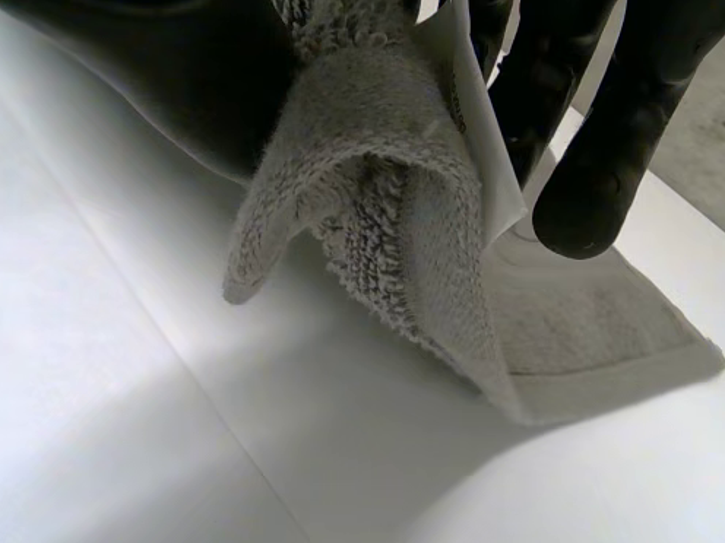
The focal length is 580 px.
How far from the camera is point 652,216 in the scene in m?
0.499

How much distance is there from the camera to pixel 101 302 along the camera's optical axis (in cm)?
19.8

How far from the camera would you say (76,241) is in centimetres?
21.1

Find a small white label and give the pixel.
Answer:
[469,107]

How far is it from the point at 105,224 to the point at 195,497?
0.354ft

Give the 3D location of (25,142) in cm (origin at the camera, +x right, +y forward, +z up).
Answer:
(-13.3, 23.3, 5.1)

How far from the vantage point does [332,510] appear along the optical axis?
0.590 feet

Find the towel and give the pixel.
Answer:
(376, 194)

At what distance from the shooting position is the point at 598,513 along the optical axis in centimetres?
21.9

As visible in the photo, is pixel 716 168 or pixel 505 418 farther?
pixel 716 168

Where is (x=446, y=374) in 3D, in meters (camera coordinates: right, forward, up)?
(0.035, 0.236, -0.042)

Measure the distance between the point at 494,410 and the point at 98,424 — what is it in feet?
0.473

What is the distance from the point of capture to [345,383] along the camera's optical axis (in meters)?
0.214

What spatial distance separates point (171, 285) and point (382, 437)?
0.093m

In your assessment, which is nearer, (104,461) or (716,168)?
(104,461)

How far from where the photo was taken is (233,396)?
19.3cm

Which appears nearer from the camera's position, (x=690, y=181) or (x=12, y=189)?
(x=12, y=189)

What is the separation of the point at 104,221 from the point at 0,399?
76 mm

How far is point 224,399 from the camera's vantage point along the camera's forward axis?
0.627 feet
